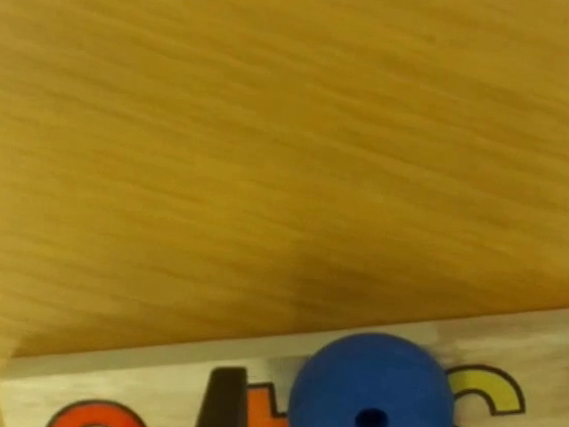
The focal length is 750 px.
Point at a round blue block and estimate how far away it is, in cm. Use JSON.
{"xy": [371, 402], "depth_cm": 17.0}
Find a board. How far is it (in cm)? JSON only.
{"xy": [553, 370], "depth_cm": 18.1}
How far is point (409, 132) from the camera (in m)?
0.165
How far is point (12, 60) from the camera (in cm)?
15.7
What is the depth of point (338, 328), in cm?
18.4
